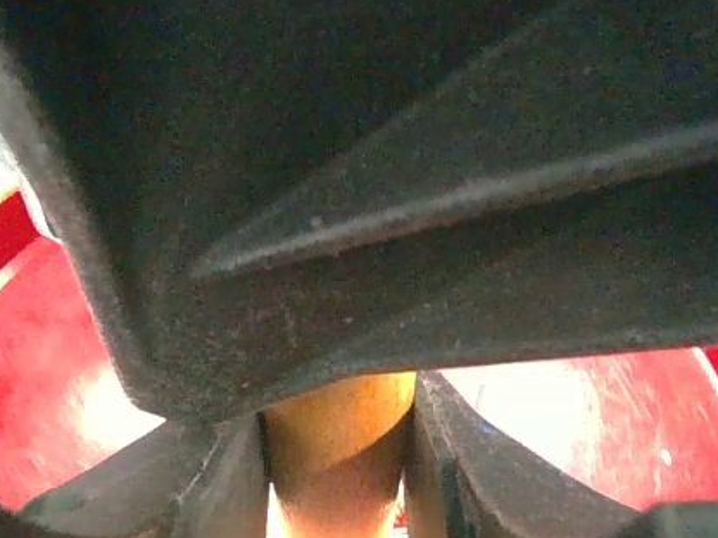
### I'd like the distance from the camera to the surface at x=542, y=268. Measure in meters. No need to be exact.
Around 0.06 m.

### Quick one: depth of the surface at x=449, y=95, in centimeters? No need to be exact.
Around 5 cm.

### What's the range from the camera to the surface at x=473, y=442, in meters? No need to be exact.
Around 0.09 m.

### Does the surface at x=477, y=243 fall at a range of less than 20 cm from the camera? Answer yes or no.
Yes.

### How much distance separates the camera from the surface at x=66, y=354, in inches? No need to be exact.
Around 9 in.

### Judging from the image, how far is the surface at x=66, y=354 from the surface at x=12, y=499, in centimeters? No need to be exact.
Around 4 cm.

